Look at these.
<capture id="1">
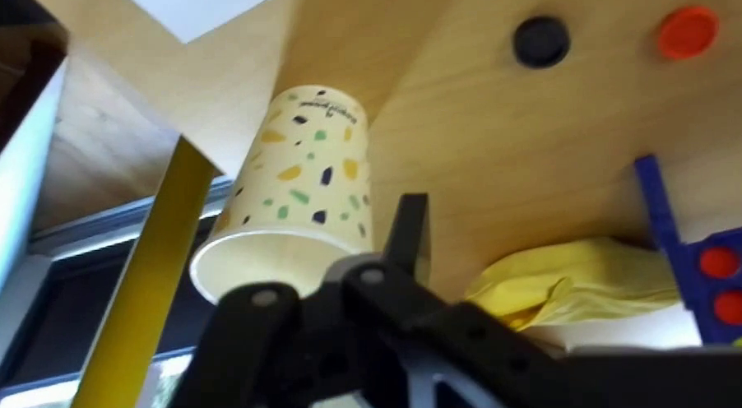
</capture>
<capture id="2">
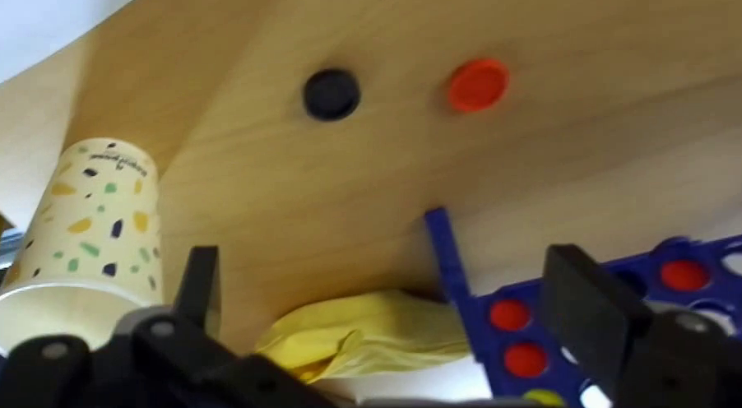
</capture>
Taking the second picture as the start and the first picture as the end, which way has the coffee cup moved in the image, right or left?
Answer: Right
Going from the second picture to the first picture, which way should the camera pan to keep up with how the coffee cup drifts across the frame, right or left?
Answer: Right
